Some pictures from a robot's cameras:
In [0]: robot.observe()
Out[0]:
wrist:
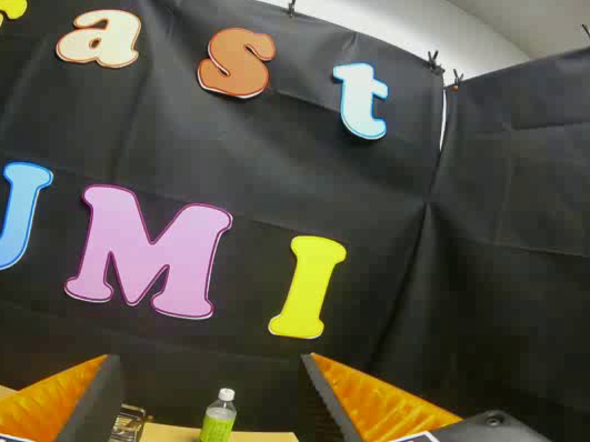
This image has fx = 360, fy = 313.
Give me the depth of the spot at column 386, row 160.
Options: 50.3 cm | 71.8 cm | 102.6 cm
102.6 cm
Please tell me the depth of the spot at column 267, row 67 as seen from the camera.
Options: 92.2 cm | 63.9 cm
92.2 cm
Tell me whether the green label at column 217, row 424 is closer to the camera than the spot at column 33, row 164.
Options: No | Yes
Yes
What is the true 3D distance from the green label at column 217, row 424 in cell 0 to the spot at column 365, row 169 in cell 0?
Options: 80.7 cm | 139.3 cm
80.7 cm
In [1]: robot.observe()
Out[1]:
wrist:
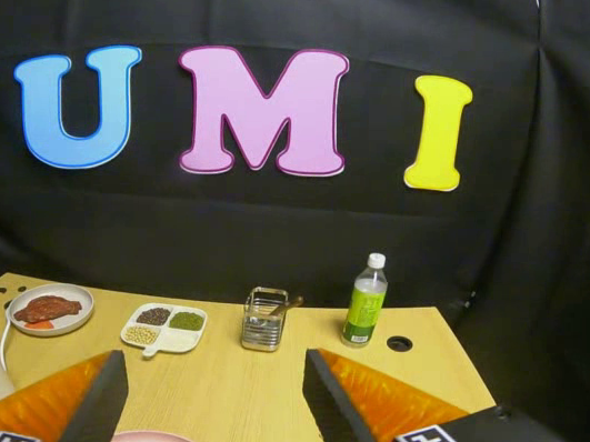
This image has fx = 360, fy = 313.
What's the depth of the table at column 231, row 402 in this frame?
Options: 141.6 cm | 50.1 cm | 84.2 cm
50.1 cm
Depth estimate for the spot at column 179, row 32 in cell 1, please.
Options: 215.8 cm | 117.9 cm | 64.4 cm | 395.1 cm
64.4 cm
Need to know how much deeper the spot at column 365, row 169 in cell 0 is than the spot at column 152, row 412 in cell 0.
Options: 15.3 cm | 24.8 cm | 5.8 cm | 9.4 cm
24.8 cm
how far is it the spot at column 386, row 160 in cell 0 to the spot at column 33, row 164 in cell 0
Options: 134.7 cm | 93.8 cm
93.8 cm
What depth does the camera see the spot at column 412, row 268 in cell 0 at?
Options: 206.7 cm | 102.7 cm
102.7 cm
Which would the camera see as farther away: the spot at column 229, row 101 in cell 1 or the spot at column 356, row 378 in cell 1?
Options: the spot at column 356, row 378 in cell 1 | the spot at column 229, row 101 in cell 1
the spot at column 229, row 101 in cell 1
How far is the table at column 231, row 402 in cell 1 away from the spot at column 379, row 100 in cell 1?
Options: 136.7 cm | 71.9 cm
71.9 cm
